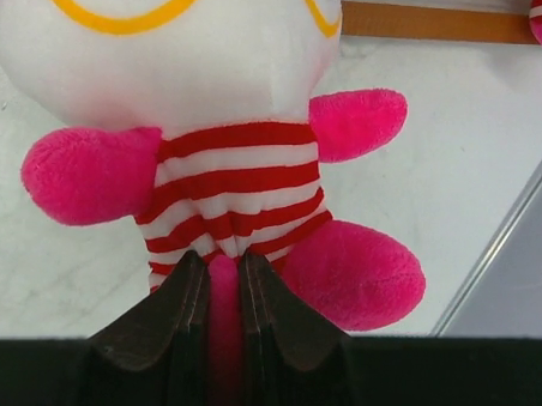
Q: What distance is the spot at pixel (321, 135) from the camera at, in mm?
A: 162 millimeters
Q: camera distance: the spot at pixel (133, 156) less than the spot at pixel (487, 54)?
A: yes
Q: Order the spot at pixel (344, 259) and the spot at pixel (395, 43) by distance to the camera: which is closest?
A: the spot at pixel (344, 259)
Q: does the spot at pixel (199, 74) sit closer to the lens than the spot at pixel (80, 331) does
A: yes
